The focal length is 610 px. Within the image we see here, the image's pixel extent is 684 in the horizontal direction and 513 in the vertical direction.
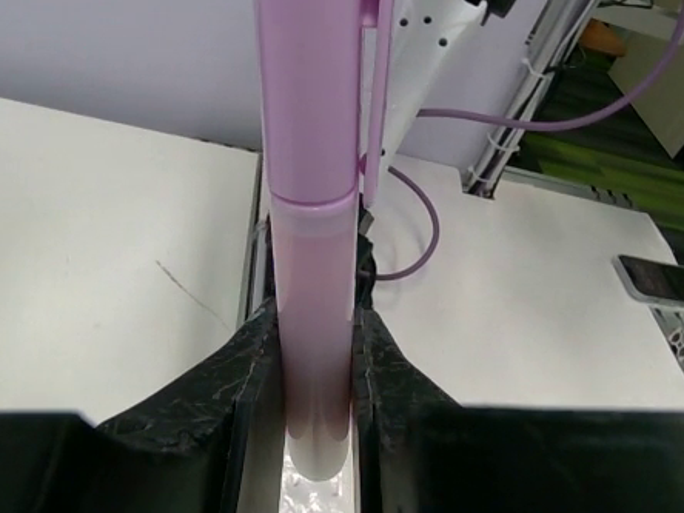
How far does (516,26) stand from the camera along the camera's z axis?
705 mm

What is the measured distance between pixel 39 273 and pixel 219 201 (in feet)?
0.682

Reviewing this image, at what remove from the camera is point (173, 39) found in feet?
2.283

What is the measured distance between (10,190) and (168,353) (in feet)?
0.820

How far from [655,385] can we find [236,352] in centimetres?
68.6

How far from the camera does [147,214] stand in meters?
0.632

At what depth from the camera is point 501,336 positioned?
65.7 cm

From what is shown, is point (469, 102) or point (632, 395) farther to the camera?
point (469, 102)

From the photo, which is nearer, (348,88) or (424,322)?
(348,88)

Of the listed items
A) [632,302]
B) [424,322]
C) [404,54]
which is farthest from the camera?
[632,302]

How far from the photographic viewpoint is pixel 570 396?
0.624m

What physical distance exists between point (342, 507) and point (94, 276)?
0.574m

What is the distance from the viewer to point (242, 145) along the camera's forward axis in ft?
2.626

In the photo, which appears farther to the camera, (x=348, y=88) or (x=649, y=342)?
(x=649, y=342)

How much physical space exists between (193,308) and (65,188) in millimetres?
199

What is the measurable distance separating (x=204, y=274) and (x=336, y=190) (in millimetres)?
522

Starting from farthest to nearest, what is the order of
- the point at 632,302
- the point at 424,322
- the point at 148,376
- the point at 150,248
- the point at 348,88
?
1. the point at 632,302
2. the point at 424,322
3. the point at 150,248
4. the point at 148,376
5. the point at 348,88

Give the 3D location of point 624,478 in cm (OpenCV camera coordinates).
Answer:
(1.5, 1.2, 3.2)

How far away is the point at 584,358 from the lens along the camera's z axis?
0.671 meters

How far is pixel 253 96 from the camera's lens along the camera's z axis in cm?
75.2

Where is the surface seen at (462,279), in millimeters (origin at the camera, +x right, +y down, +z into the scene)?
(141, 27, 705)

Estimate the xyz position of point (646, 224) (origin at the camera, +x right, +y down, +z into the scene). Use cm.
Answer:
(46.4, -4.9, 91.4)

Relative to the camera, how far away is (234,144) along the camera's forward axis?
799mm
